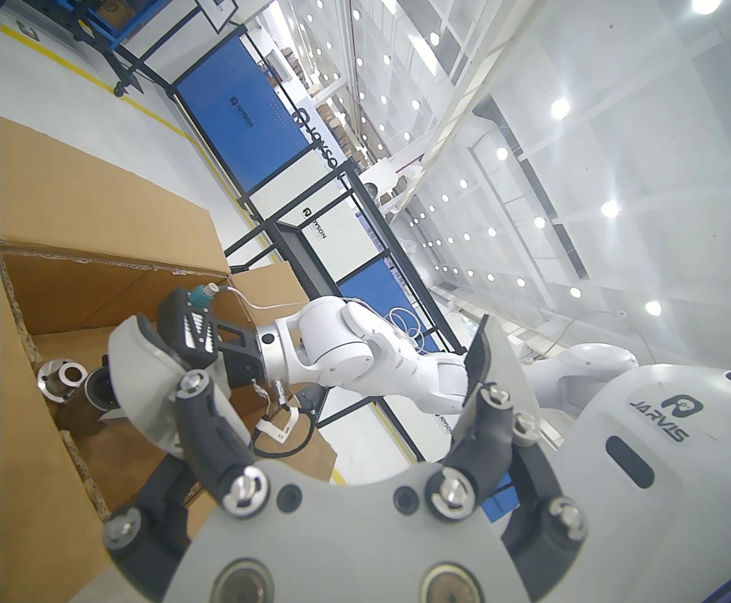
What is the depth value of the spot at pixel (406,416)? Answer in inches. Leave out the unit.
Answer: 128.3
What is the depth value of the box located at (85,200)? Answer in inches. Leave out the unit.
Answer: 9.7
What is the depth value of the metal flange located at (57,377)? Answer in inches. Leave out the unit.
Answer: 10.5
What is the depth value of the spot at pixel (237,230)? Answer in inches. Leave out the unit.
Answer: 101.2
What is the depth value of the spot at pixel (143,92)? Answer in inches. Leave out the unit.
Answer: 90.3
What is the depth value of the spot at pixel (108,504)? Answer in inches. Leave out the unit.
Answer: 10.4
